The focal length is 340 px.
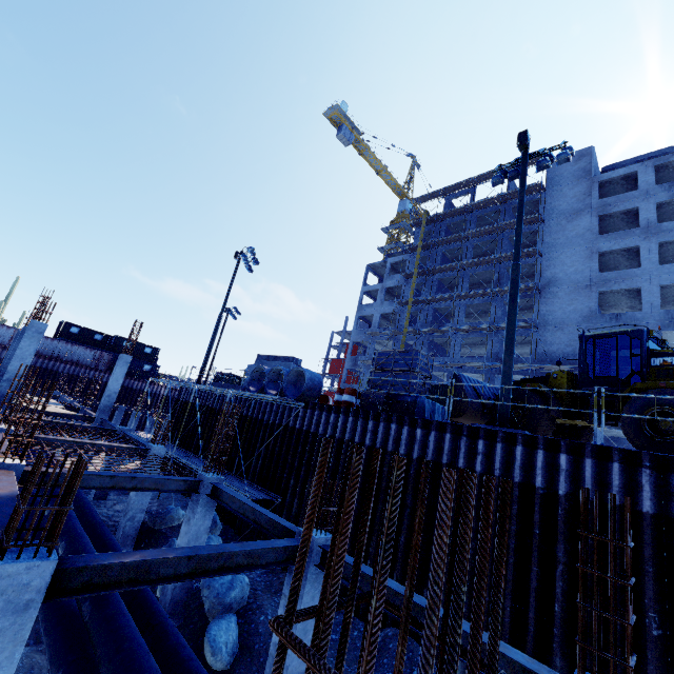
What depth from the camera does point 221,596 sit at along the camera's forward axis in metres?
9.63

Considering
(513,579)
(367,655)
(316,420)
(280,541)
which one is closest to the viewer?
(367,655)

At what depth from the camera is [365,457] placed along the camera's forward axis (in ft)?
39.7

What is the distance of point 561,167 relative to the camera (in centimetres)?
3625

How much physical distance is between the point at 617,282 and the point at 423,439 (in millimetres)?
29390

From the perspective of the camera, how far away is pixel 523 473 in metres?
8.80

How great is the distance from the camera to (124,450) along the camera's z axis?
1331 cm

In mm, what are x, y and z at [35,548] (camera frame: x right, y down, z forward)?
(-3753, 2626, 4191)

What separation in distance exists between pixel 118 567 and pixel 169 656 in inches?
158

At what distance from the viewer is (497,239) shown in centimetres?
3878

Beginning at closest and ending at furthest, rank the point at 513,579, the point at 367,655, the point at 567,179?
1. the point at 367,655
2. the point at 513,579
3. the point at 567,179

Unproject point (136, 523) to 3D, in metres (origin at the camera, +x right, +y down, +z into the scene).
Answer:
(-7.99, 7.45, 13.43)

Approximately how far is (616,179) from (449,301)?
19.4m

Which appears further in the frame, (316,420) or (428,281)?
(428,281)

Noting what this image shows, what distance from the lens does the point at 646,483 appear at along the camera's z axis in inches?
283

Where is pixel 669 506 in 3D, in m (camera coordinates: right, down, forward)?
(6.84, 3.48, 6.93)

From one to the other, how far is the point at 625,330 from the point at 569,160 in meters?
6.56

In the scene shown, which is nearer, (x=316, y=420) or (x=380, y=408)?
(x=380, y=408)

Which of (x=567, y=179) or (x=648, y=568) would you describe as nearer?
(x=648, y=568)

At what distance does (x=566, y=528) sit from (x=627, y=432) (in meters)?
3.73

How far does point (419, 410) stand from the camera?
12.5 meters

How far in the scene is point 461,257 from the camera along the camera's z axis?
44.6 m

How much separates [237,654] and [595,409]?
36.2ft
